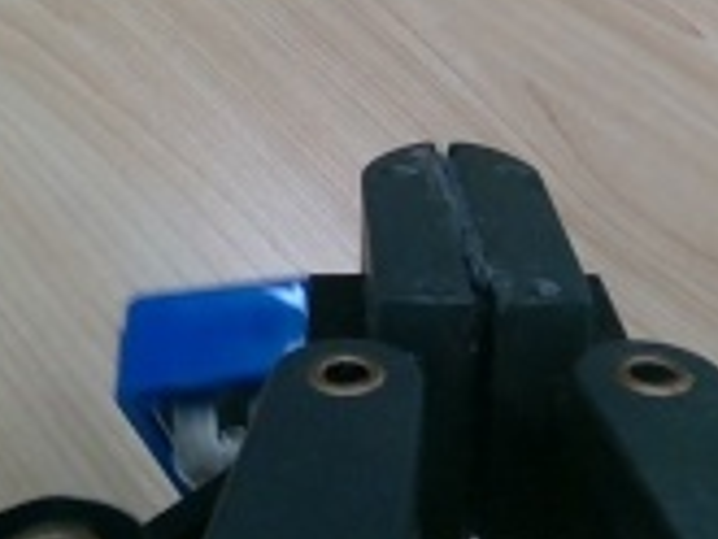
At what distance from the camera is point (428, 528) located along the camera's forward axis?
0.273ft

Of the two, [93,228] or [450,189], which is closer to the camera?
[450,189]

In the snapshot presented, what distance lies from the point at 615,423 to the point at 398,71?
24.7 centimetres

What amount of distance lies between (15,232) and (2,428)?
6.1 cm

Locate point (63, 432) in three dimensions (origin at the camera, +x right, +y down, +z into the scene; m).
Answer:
(-0.075, 0.041, 0.245)

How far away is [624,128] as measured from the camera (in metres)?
0.286

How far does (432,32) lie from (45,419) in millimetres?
170

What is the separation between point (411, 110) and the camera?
0.965 ft

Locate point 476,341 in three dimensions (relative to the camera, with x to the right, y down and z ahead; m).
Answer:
(0.010, 0.006, 0.080)

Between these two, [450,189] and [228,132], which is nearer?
[450,189]

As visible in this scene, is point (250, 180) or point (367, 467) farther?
point (250, 180)

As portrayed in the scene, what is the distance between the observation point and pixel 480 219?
3.52 inches

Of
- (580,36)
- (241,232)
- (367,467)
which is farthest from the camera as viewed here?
(580,36)

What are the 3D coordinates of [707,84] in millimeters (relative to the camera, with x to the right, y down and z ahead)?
(110, -59, 294)

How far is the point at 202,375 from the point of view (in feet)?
0.276

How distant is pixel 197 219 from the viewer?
0.277 m

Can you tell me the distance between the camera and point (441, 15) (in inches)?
12.42

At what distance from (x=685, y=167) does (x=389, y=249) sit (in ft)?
0.706

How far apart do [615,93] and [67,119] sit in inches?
6.87

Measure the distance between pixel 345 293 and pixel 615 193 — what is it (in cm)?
20.3

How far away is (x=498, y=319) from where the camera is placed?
77 mm

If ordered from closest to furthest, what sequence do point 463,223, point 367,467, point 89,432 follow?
point 367,467
point 463,223
point 89,432

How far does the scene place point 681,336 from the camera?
24.9 cm
